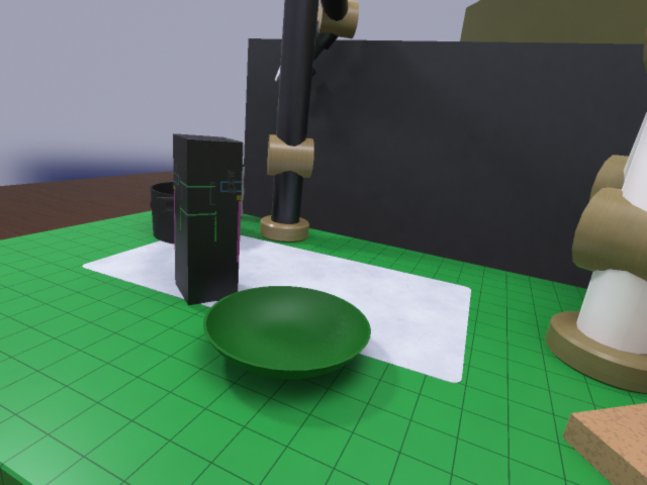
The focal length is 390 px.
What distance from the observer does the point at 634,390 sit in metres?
0.418

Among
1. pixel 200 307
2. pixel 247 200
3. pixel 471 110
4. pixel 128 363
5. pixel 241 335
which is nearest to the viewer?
pixel 128 363

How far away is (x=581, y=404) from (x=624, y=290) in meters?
0.136

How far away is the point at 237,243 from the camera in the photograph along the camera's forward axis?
518mm

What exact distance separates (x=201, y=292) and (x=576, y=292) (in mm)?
650

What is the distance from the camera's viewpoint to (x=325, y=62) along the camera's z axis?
42.60 inches

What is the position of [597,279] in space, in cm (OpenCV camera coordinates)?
(32.4, 4.4, 45.4)

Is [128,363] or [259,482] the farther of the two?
[128,363]

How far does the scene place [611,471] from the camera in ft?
0.993

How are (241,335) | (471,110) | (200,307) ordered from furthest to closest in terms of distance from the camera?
(471,110) → (200,307) → (241,335)

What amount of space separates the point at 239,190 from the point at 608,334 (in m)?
0.473

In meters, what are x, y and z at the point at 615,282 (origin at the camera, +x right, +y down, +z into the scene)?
(0.328, 0.045, 0.433)

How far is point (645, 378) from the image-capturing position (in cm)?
41.2

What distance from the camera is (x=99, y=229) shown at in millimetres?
772

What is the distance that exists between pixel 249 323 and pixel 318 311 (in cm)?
8.8

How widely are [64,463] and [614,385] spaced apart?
52.6 cm

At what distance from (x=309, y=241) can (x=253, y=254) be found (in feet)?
0.500

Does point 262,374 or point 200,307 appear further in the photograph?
point 200,307

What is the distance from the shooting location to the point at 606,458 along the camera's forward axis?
30.7cm

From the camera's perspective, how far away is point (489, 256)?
3.344 feet

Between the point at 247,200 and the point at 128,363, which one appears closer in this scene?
the point at 128,363

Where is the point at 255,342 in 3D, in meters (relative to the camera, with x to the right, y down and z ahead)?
(-0.077, 0.112, 0.435)

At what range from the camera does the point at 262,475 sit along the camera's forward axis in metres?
0.280
